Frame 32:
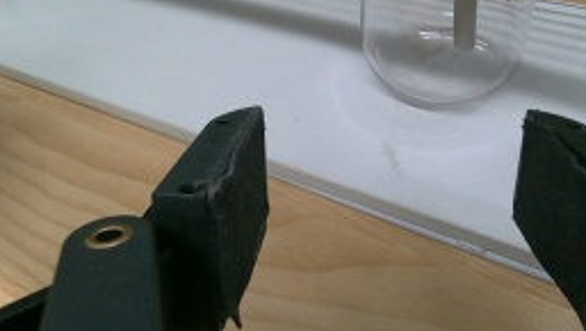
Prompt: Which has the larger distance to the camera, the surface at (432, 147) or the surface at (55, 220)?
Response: The surface at (55, 220).

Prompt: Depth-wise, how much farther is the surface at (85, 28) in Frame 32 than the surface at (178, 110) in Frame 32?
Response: Approx. 0.061 metres.

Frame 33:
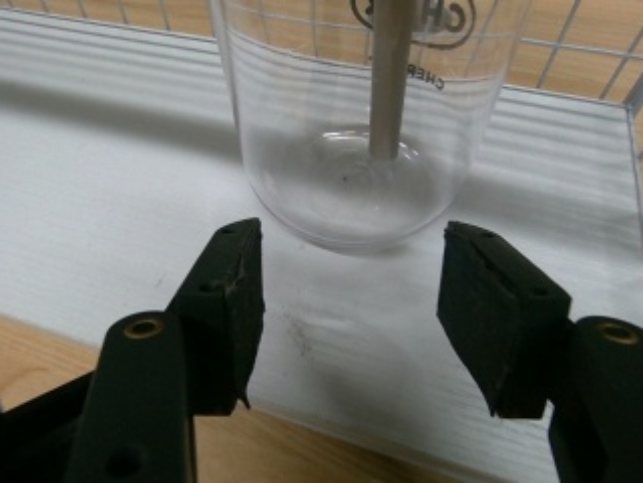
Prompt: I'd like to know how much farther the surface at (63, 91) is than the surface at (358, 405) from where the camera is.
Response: Approx. 0.078 metres.

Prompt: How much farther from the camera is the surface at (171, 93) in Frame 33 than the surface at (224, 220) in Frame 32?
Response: 0.108 metres.

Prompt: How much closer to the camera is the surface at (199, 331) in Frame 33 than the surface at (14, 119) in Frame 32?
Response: 0.211 metres.

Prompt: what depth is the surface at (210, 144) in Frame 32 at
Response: Approx. 0.090 metres.

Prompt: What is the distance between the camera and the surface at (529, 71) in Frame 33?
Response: Approx. 0.214 metres.

